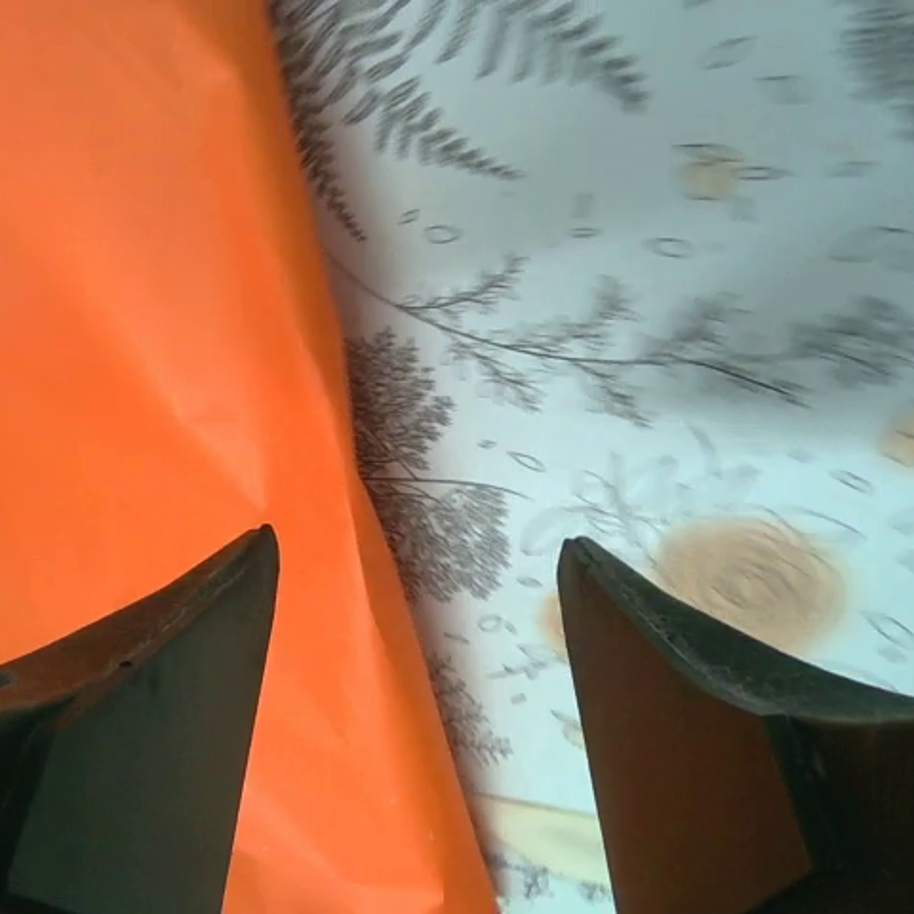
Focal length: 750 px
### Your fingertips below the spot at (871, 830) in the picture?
no

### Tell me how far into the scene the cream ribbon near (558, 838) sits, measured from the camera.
around 24.8 centimetres

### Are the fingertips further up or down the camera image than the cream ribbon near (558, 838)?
up

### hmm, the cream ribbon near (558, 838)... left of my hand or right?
right

